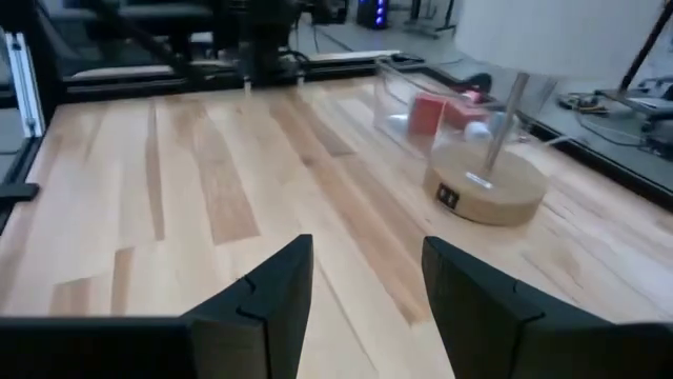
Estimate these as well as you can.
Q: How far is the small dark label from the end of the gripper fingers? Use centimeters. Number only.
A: 31.4
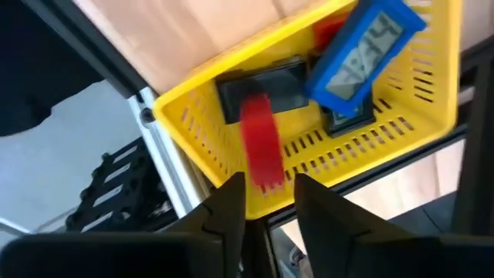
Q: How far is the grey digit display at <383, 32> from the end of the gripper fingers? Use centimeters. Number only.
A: 9.7
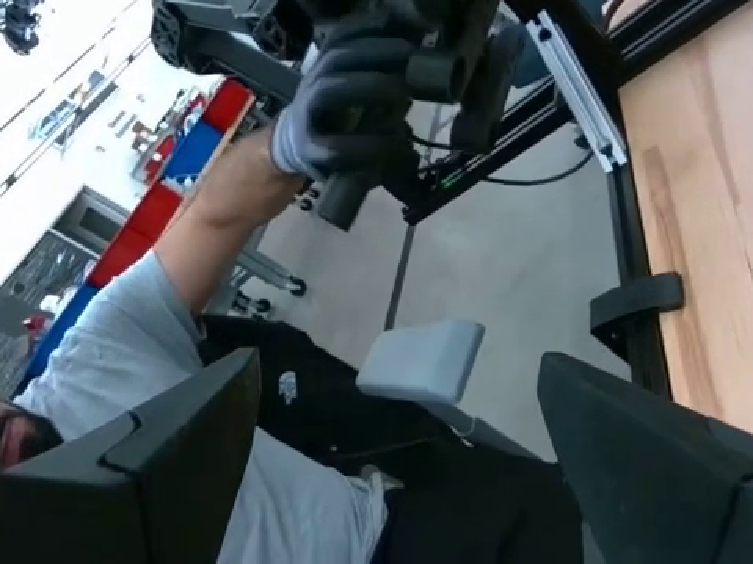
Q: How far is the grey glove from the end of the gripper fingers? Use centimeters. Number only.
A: 21.9
